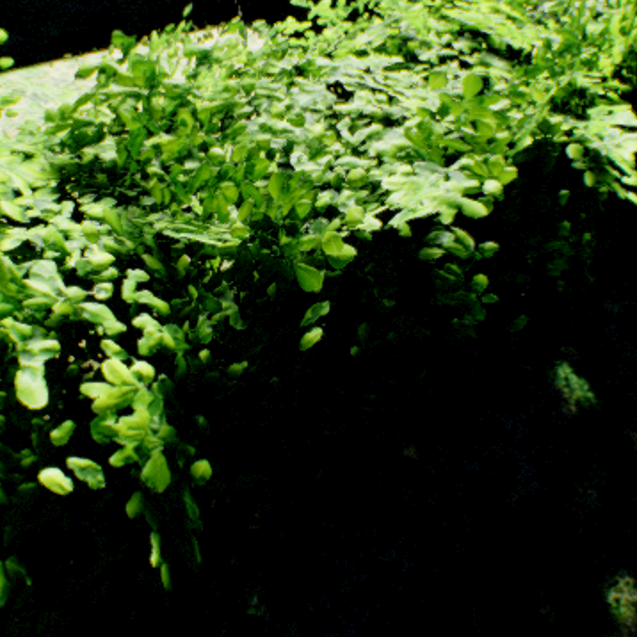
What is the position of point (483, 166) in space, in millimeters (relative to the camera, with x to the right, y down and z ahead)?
(628, -595, 2184)

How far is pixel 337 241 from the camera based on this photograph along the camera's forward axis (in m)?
1.66

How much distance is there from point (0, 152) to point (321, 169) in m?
1.48

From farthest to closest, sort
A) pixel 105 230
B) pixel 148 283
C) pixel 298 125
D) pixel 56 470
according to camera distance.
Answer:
1. pixel 298 125
2. pixel 148 283
3. pixel 105 230
4. pixel 56 470

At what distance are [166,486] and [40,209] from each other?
0.87 m

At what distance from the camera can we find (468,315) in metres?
2.26

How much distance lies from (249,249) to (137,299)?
15.6 inches

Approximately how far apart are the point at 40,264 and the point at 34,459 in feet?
1.82

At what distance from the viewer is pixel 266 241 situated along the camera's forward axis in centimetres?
177

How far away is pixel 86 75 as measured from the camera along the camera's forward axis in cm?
200

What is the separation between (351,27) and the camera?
341 cm

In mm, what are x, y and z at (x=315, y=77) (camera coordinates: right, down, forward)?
(-15, -1368, 3052)

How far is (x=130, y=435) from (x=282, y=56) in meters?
2.62

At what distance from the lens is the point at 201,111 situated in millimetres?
1691

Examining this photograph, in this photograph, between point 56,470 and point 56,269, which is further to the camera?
point 56,269

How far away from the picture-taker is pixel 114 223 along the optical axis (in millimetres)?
1726

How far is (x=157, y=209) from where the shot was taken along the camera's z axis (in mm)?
1934

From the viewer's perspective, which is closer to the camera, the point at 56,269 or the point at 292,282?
the point at 56,269

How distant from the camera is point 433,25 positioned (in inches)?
137

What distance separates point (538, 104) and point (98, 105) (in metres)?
2.04

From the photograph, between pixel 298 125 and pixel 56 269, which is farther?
pixel 298 125

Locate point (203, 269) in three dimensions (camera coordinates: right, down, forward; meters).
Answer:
(-0.43, -0.19, 2.08)

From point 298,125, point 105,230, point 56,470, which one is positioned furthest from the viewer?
point 298,125
